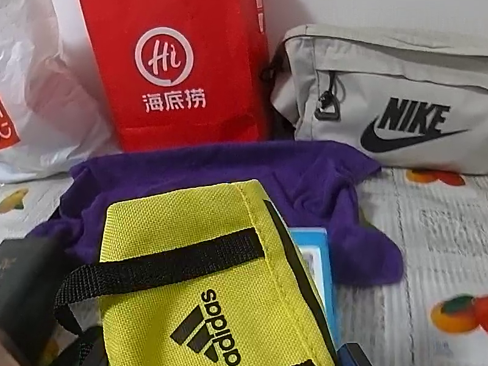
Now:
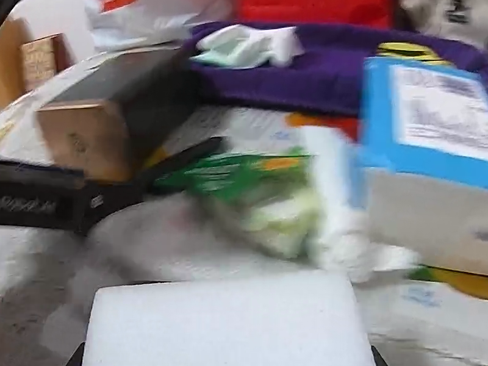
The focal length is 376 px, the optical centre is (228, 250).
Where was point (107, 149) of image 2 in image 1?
[6, 358]
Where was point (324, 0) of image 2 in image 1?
[193, 117]
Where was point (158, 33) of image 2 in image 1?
[46, 169]
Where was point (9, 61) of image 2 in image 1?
out of view
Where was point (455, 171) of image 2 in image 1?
out of view
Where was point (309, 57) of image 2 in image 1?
hidden
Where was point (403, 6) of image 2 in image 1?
[275, 106]
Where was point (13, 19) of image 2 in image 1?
out of view
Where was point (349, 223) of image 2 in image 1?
out of view
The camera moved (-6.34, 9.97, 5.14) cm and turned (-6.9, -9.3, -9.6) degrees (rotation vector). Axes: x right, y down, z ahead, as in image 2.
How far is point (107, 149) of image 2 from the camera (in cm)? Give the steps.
Same point in image 1: (6, 358)
Lens distortion: too large to triangulate
Estimated depth ≈ 24.6 cm
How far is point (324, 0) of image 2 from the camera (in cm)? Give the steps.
Same point in image 1: (193, 117)
Lens distortion: too large to triangulate
Estimated depth ≈ 41.8 cm
